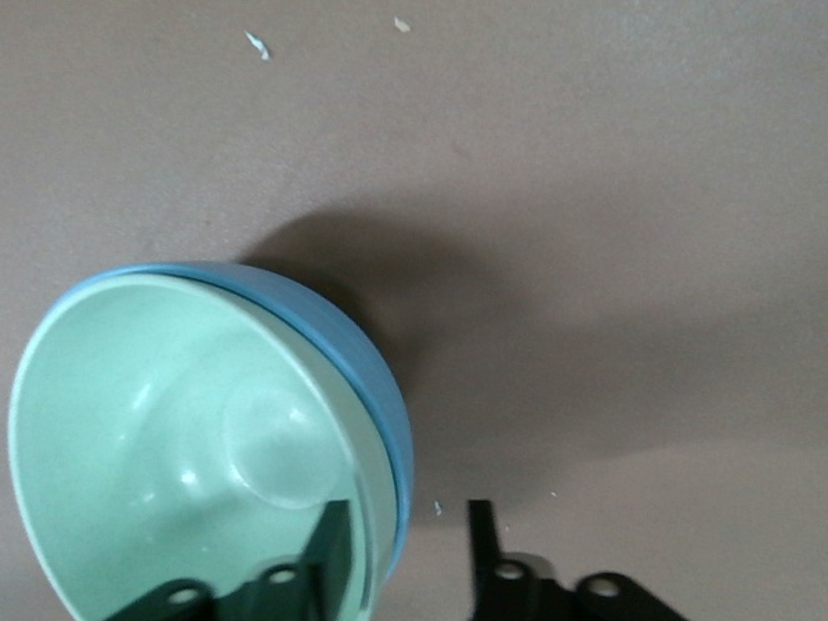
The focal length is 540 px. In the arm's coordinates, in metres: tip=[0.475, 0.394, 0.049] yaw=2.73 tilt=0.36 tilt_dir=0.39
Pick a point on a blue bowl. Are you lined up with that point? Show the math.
Blue bowl: at (371, 358)
Spot straight below the gripper: (407, 528)
Offset right in the image ≈ -0.015 m
Offset up in the image ≈ 0.049 m
Image right, in the arm's axes = (cos(yaw), sin(yaw)) = (cos(2.73), sin(2.73)) = (-0.916, 0.400)
Image up, in the arm's axes = (-sin(yaw), cos(yaw)) = (-0.400, -0.916)
Move = offset right × image right + offset up × image up = -0.015 × (-0.916, 0.400) + 0.049 × (-0.400, -0.916) = (-0.006, -0.051) m
New position = tip + move = (0.475, 0.394) + (-0.006, -0.051) = (0.469, 0.343) m
Distance to move = √((-0.006)² + (-0.051)²) = 0.051 m
Lined up (within 0.02 m)? 0.051 ≥ 0.02, so no
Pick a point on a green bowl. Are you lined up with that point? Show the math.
Green bowl: at (165, 441)
Spot straight below the gripper: (407, 528)
Offset right in the image ≈ -0.098 m
Offset up in the image ≈ 0.009 m
Image right, in the arm's axes = (cos(yaw), sin(yaw)) = (cos(2.73), sin(2.73)) = (-0.916, 0.400)
Image up, in the arm's axes = (-sin(yaw), cos(yaw)) = (-0.400, -0.916)
Move = offset right × image right + offset up × image up = -0.098 × (-0.916, 0.400) + 0.009 × (-0.400, -0.916) = (0.086, -0.047) m
New position = tip + move = (0.475, 0.394) + (0.086, -0.047) = (0.561, 0.347) m
Distance to move = √(0.086² + (-0.047)²) = 0.098 m
Lined up (within 0.02 m)? 0.098 ≥ 0.02, so no
